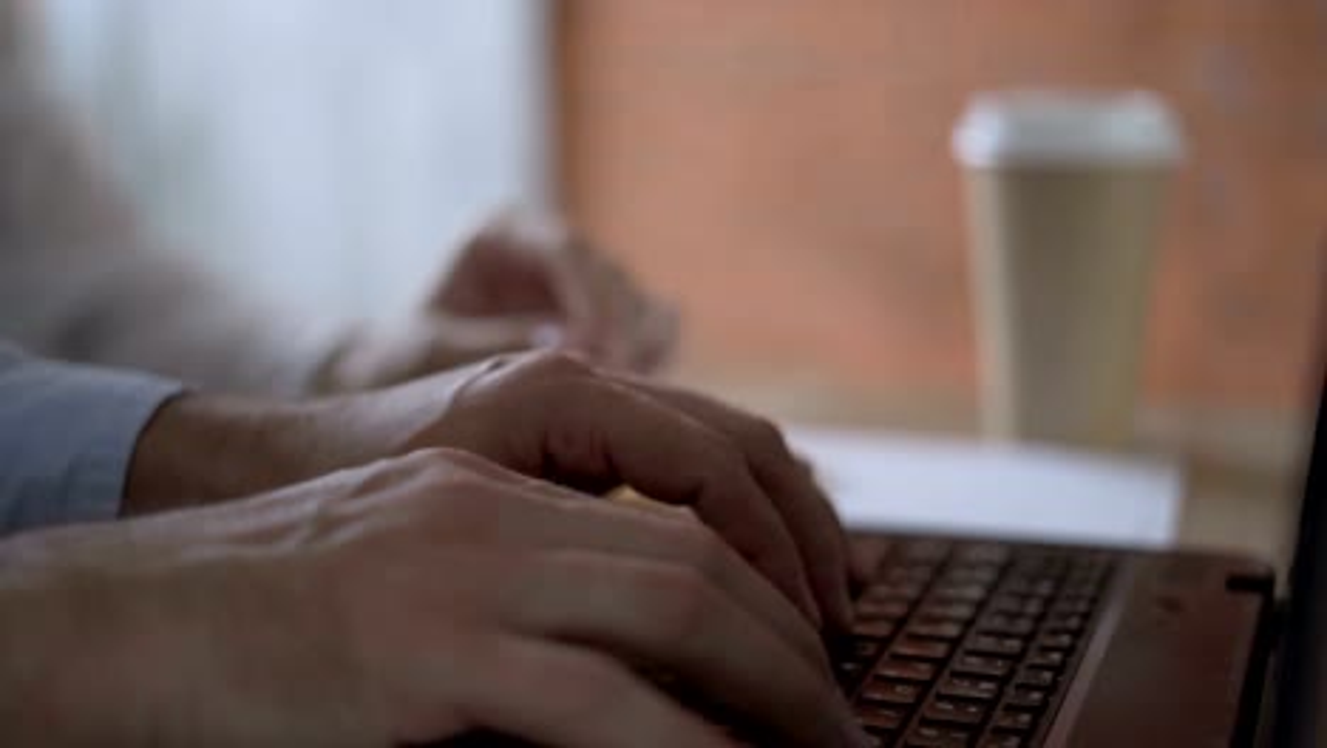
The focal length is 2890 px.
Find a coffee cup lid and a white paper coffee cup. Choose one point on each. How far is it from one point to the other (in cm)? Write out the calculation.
Coffee cup lid: pixel (1067, 128), depth ≈ 115.8 cm
White paper coffee cup: pixel (1064, 253), depth ≈ 110.2 cm
Gap in the image plane ≈ 5.3 cm
Depth gap = 115.8 - 110.2 = 5.6 cm
Straight-line distance = √(gap in the image plane² + depth gap²) = √(5.3² + 5.6²) = 7.7 cm
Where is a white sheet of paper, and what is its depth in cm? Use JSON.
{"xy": [993, 488], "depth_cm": 106.0}
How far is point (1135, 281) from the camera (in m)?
1.117
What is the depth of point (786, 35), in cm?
150.3
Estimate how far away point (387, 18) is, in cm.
150.9
